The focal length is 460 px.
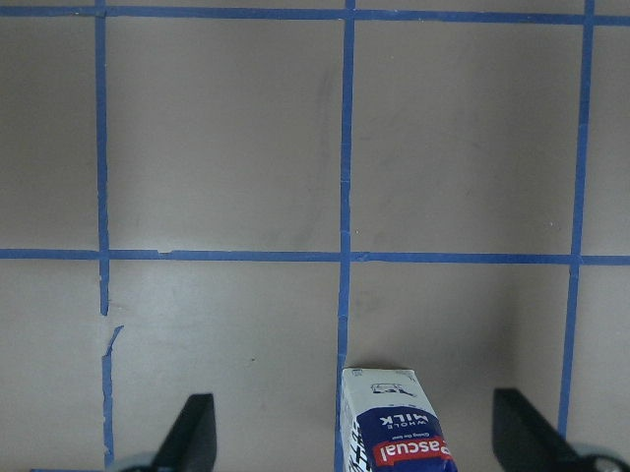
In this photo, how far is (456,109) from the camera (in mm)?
455

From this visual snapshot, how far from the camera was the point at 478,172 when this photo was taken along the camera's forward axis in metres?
0.462

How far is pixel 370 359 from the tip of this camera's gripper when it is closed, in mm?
332

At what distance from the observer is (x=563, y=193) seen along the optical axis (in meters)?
0.465

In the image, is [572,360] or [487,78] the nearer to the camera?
[487,78]

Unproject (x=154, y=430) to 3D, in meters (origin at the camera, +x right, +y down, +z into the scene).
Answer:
(-0.173, 0.206, 0.485)

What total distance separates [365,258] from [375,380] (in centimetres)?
12.0

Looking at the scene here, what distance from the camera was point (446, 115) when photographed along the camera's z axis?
45.6 cm

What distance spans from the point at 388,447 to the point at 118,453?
322mm

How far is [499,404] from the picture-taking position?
5.50 inches

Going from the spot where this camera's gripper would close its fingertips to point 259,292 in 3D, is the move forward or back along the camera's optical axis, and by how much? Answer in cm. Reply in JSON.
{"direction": "forward", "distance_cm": 31.2}

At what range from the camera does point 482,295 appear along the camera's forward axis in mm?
475

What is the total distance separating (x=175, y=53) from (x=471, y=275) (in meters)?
0.370

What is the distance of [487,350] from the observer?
48.1 centimetres

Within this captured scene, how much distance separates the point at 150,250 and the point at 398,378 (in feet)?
0.912

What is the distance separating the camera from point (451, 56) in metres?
0.450

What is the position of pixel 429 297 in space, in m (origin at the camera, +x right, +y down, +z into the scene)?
(0.117, 0.064, 0.475)

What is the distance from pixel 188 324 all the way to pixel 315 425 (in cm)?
17.2

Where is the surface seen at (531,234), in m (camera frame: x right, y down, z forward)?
(0.219, -0.002, 0.469)

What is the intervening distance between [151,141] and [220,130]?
7.0 cm

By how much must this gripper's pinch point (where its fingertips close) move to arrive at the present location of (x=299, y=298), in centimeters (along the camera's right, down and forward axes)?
(-3.0, 0.7, 31.3)

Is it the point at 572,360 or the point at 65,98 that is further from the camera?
the point at 572,360

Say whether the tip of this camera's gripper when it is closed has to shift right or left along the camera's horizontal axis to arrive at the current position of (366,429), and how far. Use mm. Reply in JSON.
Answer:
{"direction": "right", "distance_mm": 26}

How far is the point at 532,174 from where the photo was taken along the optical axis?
46.3cm
